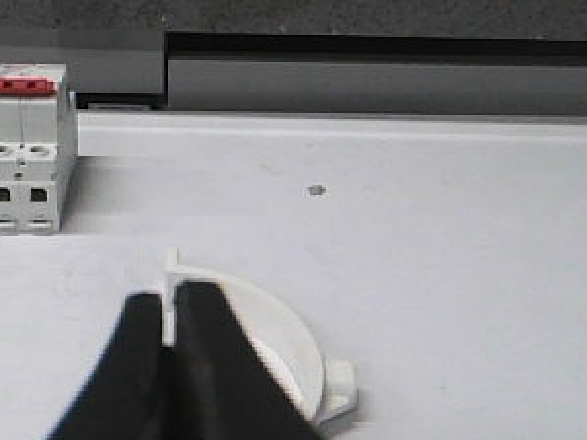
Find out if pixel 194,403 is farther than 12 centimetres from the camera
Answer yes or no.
no
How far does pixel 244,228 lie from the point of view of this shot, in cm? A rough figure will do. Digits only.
48
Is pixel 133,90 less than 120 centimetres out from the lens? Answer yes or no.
yes
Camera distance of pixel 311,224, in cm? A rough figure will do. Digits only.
49
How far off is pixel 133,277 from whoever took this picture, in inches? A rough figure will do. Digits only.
17
